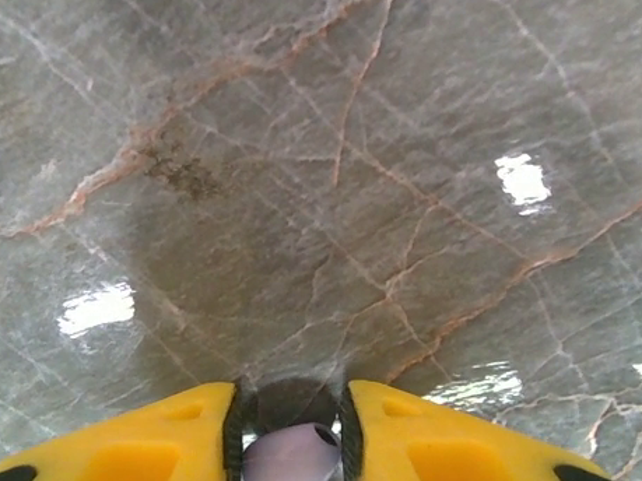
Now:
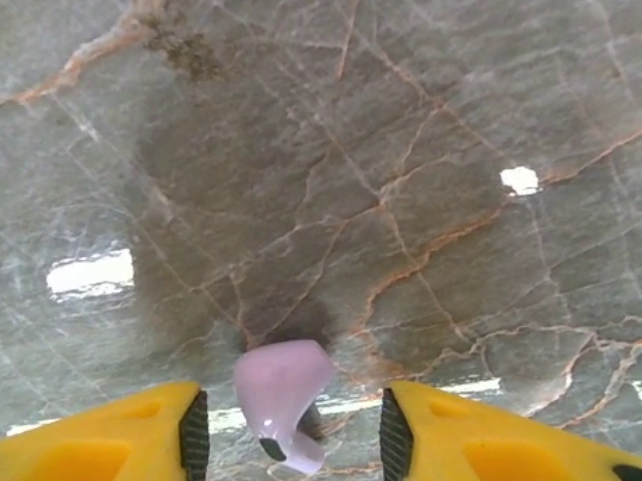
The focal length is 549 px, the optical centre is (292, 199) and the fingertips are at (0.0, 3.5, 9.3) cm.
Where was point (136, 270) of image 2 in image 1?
[154, 377]
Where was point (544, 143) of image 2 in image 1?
[541, 227]
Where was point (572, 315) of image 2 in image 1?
[589, 383]
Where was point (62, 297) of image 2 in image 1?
[84, 407]
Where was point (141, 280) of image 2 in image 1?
[160, 385]
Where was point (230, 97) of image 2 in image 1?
[231, 212]
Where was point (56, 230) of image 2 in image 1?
[74, 345]
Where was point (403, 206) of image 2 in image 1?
[409, 297]
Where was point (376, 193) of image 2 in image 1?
[382, 287]
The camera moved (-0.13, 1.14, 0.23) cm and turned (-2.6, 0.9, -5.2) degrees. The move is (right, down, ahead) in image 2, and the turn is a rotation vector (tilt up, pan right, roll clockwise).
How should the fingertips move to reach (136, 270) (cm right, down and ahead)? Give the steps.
In image 1: (154, 377)
Lens distortion: small
With the camera's turn undone = (154, 377) rotated by (2.6, -0.9, 5.2) degrees = (132, 337)
Disparity in y = 337 − 270 = 67 px
Pixels from centre = 337 − 199 = 138 px
Depth = (focal length × move down − pixels from centre × move ahead) / disparity = (549 × 1.14 − 138 × 0.23) / 67 = (625.86 − 31.74) / 67 = 594.12 / 67 = 8.9 cm
Right of the camera = (x − centre x) × depth / focal length = (136 − 292) × 8.9 / 549 = -2.5 cm
Down from the camera = (y − centre y) × depth / focal length = (270 − 199) × 8.9 / 549 = 1.2 cm
Offset = (right, down, depth) − fingertips = (-2.5, 1.2, 8.9) − (0.0, 3.5, 9.3) = (-2.5, -2.3, -0.4) cm
Between the fingers? no
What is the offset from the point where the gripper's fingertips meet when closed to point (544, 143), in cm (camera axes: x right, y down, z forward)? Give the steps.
In image 1: (541, 227)
Lens distortion: small
With the camera's turn undone = (541, 227) rotated by (2.6, -0.9, 5.2) degrees = (528, 224)
Disparity in y = 224 − 143 = 81 px
Pixels from centre = 224 − 199 = 25 px
Depth = (focal length × move down − pixels from centre × move ahead) / disparity = (549 × 1.14 − 25 × 0.23) / 81 = (625.86 − 5.75) / 81 = 620.11 / 81 = 7.7 cm
Right of the camera = (x − centre x) × depth / focal length = (544 − 292) × 7.7 / 549 = 3.5 cm
Down from the camera = (y − centre y) × depth / focal length = (143 − 199) × 7.7 / 549 = -0.8 cm
Offset = (right, down, depth) − fingertips = (3.5, -0.8, 7.7) − (0.0, 3.5, 9.3) = (3.5, -4.3, -1.6) cm
Between the fingers? no
